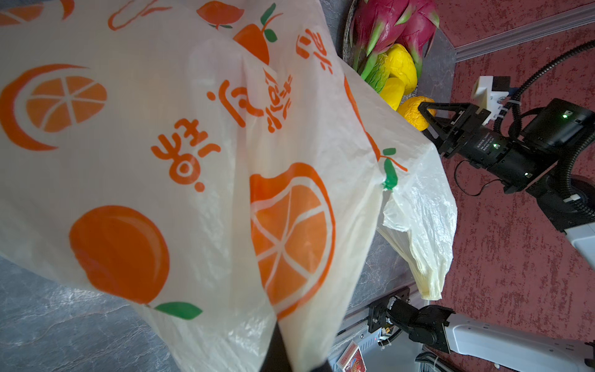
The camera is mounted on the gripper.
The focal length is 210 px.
[INFO] the point at (516, 95) z distance from camera: 350 mm
[INFO] the point at (436, 161) z-depth: 169 mm
[INFO] the point at (437, 83) z-depth: 625 mm
